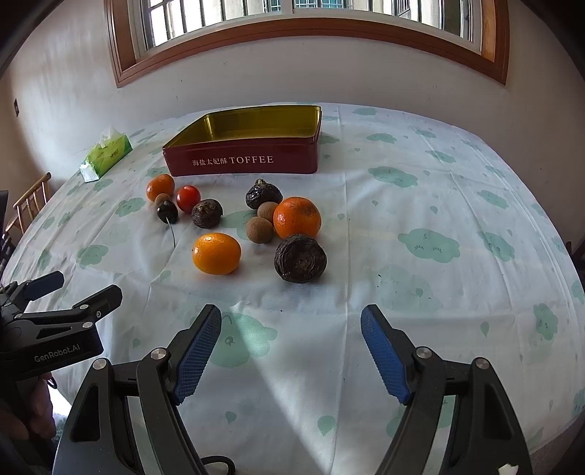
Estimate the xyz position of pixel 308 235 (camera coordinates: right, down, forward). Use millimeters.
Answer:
(14, -11, 188)

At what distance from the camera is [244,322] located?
0.159 meters

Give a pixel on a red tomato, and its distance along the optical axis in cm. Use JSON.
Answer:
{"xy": [188, 198], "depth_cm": 23.2}

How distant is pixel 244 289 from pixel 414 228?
6.97 inches

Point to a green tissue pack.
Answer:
(106,155)

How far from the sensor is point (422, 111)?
550 millimetres

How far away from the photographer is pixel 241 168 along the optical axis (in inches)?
11.32

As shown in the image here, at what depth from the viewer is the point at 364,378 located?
126 mm

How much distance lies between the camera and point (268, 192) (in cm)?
21.2

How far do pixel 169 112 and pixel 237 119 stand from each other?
58.0 centimetres

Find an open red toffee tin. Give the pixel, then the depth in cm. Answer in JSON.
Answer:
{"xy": [241, 163], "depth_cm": 28.1}

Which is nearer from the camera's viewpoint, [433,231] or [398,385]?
[398,385]

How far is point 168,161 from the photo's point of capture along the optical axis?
28.9cm

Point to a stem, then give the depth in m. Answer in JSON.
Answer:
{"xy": [171, 229], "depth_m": 0.227}

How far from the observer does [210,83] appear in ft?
1.983

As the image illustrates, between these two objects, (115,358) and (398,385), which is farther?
(115,358)

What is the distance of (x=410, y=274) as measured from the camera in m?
0.176

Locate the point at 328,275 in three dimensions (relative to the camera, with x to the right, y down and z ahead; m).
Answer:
(0.030, 0.022, 0.181)

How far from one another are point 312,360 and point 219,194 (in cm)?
21.7

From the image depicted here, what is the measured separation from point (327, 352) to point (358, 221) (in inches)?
5.24

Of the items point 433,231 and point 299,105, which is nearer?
point 433,231
